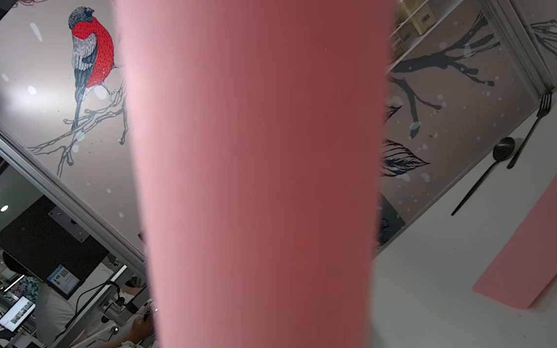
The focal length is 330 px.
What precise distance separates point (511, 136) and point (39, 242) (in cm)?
120.3

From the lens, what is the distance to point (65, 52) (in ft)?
2.386

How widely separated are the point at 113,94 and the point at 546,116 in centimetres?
97.9

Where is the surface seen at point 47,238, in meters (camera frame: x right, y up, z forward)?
(-0.621, -0.164, 0.853)

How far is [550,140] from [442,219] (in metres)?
0.253

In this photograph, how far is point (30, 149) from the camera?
747 millimetres

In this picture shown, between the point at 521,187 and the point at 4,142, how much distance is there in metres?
1.089

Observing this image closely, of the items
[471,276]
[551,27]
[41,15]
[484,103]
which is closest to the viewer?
[471,276]

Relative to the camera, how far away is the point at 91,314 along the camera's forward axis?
2.995 ft

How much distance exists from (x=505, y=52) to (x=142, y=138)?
1.031 meters

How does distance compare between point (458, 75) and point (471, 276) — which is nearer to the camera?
point (471, 276)

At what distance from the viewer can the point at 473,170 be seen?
0.808 meters

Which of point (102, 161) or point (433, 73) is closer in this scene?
point (102, 161)

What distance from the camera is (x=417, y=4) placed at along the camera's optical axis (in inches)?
27.45

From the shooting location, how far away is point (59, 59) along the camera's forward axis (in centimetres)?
72.7

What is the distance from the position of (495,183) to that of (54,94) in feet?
3.244

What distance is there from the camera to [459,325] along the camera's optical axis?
21.46 inches

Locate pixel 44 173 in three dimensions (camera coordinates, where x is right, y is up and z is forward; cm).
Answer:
(-55.5, -0.1, 76.1)

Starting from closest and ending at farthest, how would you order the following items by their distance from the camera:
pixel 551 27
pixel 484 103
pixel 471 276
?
pixel 471 276 < pixel 551 27 < pixel 484 103

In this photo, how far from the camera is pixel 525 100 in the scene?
889 mm

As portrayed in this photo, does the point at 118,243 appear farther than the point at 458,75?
No

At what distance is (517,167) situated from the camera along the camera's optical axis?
2.349ft

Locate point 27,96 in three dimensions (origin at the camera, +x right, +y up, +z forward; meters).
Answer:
(-0.565, 0.160, 0.728)
